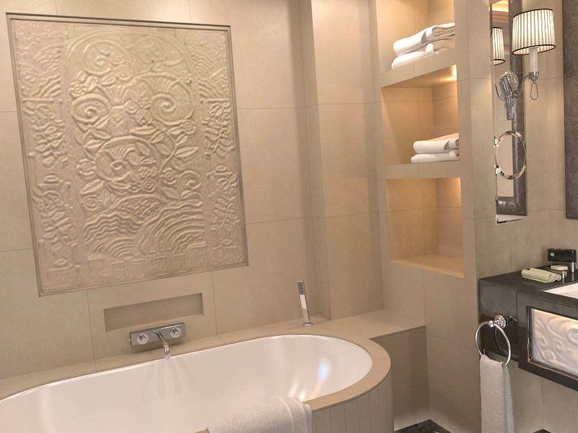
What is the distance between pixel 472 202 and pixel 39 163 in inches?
80.6

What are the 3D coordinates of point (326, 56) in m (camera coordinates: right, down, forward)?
(0.21, -0.90, 2.80)

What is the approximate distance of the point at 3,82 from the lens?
2.29 m

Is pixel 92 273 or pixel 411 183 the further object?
pixel 411 183

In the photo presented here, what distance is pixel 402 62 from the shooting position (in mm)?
2688

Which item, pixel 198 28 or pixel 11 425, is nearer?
pixel 11 425

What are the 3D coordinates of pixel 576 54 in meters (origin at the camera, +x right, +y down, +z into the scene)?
(1.30, -0.73, 2.27)

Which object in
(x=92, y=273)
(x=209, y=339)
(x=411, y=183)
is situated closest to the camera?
(x=92, y=273)

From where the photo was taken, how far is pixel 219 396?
2.55 m

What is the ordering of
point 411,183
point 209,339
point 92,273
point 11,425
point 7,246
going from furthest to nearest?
point 411,183 > point 209,339 > point 92,273 > point 7,246 > point 11,425

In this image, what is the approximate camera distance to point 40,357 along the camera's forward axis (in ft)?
7.92

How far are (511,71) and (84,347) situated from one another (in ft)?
8.04

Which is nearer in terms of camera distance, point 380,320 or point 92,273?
point 92,273

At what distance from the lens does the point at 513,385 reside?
248 centimetres

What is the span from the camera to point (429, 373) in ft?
8.94

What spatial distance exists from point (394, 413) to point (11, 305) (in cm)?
199

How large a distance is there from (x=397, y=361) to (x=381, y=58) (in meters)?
1.68

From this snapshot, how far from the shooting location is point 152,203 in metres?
2.62

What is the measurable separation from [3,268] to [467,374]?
2.27 m

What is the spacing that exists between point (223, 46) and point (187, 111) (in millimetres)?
417

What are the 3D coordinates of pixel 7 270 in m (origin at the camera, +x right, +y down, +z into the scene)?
(-1.31, 0.25, 2.33)

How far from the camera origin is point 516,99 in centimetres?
238

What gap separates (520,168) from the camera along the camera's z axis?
2410 millimetres
